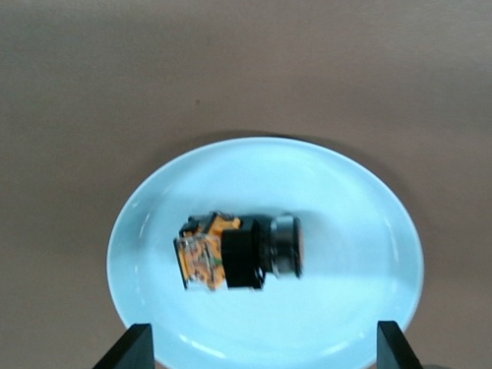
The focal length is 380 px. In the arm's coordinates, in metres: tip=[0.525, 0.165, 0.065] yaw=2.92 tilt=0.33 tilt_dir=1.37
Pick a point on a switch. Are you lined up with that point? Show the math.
Switch: at (237, 251)
Where the gripper would land: (271, 266)
Gap right in the image ≈ -0.018 m
Gap up in the image ≈ 0.009 m
Image right, in the arm's axes = (cos(yaw), sin(yaw)) = (cos(2.92), sin(2.92)) = (-0.976, 0.220)
Image up, in the arm's axes = (-sin(yaw), cos(yaw)) = (-0.220, -0.976)
Move = gap right * image right + gap up * image up = -0.018 * (-0.976, 0.220) + 0.009 * (-0.220, -0.976) = (0.016, -0.013) m
New position = tip + move = (0.525, 0.165) + (0.016, -0.013) = (0.541, 0.152) m
Distance to move = sqrt(0.016^2 + (-0.013)^2) = 0.021 m
Lined up (within 0.02 m)? 0.021 >= 0.02, so no
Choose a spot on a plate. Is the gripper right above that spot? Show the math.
Plate: at (367, 241)
Where the gripper would land: (271, 266)
Gap right in the image ≈ 0.057 m
Gap up in the image ≈ -0.004 m
Image right, in the arm's axes = (cos(yaw), sin(yaw)) = (cos(2.92), sin(2.92)) = (-0.976, 0.220)
Image up, in the arm's axes = (-sin(yaw), cos(yaw)) = (-0.220, -0.976)
Move = gap right * image right + gap up * image up = 0.057 * (-0.976, 0.220) + (-0.004) * (-0.220, -0.976) = (-0.055, 0.016) m
New position = tip + move = (0.525, 0.165) + (-0.055, 0.016) = (0.470, 0.181) m
Distance to move = sqrt((-0.055)^2 + 0.016^2) = 0.057 m
Lined up (within 0.02 m)? 0.057 >= 0.02, so no
